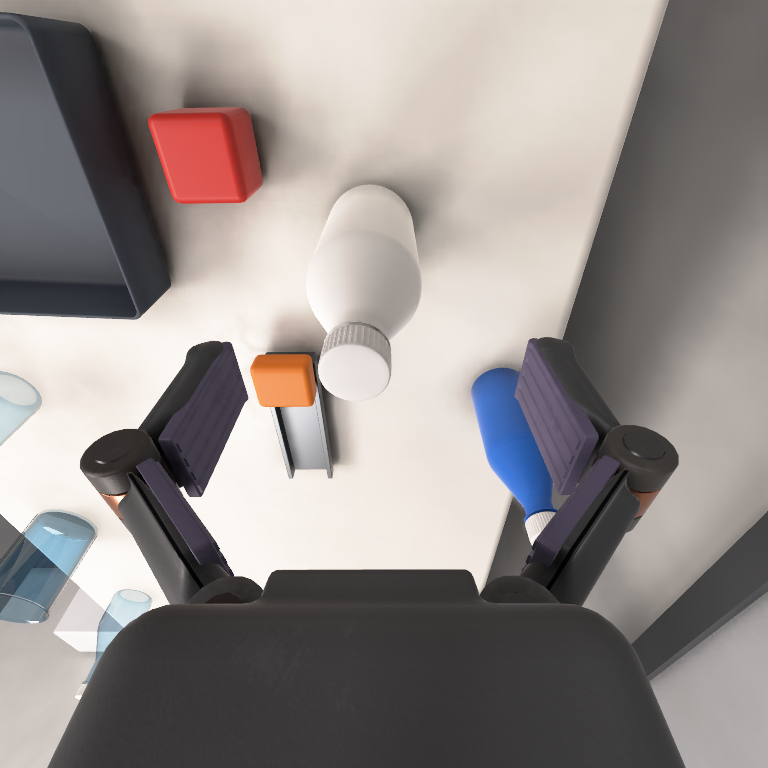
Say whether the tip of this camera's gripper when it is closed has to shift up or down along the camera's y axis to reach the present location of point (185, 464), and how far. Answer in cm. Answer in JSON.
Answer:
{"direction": "down", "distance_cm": 2.6}

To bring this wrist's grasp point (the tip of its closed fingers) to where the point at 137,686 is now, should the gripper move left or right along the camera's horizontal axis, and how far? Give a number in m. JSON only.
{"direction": "left", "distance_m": 0.027}

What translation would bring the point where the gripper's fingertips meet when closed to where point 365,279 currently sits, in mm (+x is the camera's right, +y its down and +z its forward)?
(-8, -47, 61)

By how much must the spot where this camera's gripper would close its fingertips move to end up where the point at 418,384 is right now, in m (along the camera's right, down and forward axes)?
(0.039, 0.006, 0.294)

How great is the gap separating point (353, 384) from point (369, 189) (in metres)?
0.183

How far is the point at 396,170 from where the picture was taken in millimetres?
300

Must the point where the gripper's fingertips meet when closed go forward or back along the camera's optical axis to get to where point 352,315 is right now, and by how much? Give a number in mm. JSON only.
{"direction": "forward", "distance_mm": 50}

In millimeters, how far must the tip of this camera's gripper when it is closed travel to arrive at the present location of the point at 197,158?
214

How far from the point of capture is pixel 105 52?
10.16 inches

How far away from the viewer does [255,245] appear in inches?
13.25

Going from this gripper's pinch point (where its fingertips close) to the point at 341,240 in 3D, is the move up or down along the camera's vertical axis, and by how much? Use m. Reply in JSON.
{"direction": "up", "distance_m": 0.072}

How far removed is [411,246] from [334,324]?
0.081 meters

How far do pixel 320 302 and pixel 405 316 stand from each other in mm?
47

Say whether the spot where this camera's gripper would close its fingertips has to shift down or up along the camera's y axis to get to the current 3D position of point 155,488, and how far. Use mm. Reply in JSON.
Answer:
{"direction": "down", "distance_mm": 28}

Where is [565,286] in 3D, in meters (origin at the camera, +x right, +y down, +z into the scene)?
(0.165, -0.089, 0.357)

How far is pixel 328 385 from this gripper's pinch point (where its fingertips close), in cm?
4.5

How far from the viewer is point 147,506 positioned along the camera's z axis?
0.081 m

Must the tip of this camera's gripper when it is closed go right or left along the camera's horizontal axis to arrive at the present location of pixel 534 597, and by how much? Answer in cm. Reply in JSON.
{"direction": "right", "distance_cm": 2.6}

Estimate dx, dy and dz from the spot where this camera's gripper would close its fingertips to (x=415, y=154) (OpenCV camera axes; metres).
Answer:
(0.025, -0.165, 0.157)

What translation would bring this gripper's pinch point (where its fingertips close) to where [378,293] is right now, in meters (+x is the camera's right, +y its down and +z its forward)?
(-0.001, -0.040, 0.060)
